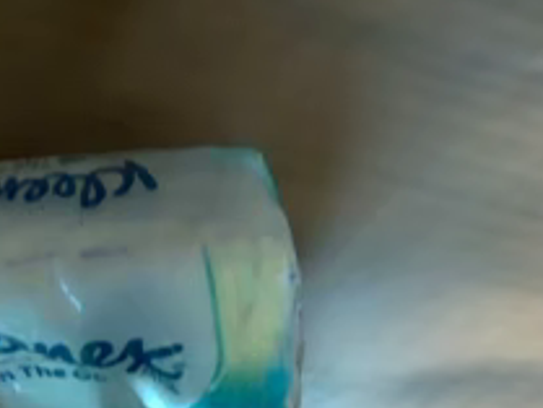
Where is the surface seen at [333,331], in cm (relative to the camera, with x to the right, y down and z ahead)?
(0.8, 1.6, 10.6)

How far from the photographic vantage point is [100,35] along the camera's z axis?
0.281ft

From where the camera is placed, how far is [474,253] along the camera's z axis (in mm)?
102

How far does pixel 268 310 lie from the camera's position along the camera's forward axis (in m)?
0.08

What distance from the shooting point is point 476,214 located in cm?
10.0

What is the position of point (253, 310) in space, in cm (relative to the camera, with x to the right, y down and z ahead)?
(-0.2, 1.0, 8.2)

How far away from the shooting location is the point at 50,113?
89mm

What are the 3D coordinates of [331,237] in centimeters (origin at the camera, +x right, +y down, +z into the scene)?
(0.7, 0.4, 10.0)

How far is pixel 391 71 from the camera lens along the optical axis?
0.09 meters

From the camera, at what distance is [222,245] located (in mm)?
80

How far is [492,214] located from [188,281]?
4.0 cm

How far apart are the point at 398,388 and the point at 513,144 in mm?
36

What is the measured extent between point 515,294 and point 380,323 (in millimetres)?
17

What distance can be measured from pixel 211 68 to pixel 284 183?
0.02 meters

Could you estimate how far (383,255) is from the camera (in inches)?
3.99

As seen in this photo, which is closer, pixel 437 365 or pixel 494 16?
pixel 494 16

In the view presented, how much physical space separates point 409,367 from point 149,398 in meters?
0.04

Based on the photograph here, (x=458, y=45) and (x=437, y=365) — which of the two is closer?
(x=458, y=45)

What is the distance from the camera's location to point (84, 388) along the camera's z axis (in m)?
0.08

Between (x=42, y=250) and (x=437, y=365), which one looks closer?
(x=42, y=250)
